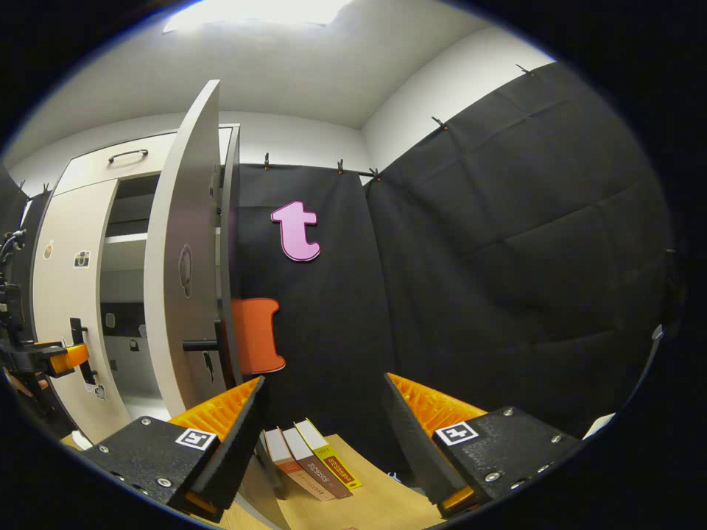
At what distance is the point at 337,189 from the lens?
1.173m

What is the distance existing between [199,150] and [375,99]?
7.690 feet

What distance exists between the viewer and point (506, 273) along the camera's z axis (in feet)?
1.946

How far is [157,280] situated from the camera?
11.4 centimetres

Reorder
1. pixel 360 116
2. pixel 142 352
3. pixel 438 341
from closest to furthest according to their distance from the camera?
pixel 142 352
pixel 438 341
pixel 360 116

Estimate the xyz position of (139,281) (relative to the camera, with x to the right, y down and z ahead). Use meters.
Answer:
(-0.660, 0.055, 0.508)

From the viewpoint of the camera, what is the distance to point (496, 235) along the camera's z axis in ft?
2.057

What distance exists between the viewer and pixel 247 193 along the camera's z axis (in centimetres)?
94.8

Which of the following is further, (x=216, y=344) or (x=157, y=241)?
(x=216, y=344)

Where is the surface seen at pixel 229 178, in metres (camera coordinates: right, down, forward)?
(-0.252, -0.209, 0.412)

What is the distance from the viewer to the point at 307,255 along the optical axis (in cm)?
98.8

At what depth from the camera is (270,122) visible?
1.796 meters

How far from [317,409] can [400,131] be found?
2171mm

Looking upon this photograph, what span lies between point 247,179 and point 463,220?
0.944 metres

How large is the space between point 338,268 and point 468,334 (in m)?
0.613

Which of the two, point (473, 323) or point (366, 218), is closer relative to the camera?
point (473, 323)

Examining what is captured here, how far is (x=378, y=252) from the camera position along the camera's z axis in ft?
3.789
